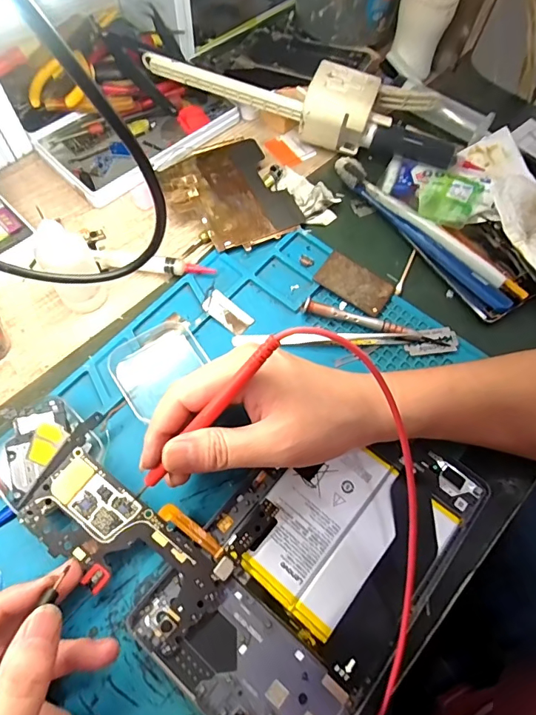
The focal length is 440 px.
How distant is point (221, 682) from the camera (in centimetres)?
24.6

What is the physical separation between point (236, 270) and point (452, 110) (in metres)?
0.286

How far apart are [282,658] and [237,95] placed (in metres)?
0.451

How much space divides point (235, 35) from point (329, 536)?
0.527 meters

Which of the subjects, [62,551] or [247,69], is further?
[247,69]

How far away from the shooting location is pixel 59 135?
1.393 feet

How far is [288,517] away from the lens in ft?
0.923

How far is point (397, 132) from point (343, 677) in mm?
442

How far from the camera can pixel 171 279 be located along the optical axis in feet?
1.190

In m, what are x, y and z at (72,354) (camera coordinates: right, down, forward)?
(-0.147, -0.003, 0.334)

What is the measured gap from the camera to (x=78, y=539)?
26.2 cm

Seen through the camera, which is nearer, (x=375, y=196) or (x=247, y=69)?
(x=375, y=196)

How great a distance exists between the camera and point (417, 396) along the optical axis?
0.256 meters

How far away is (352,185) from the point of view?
398 mm

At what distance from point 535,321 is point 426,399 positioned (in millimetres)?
181

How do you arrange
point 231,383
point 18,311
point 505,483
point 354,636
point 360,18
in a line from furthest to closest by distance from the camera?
point 360,18, point 18,311, point 505,483, point 354,636, point 231,383

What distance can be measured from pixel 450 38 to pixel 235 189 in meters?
0.317

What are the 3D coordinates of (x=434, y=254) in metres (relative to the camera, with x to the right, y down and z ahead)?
(0.142, -0.088, 0.376)

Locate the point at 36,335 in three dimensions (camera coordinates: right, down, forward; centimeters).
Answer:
(-17.8, -1.7, 34.0)

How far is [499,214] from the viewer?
1.234 ft

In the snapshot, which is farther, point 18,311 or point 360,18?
point 360,18

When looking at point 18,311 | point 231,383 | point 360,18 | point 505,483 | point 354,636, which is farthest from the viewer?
point 360,18

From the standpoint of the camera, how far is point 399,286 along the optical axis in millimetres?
369
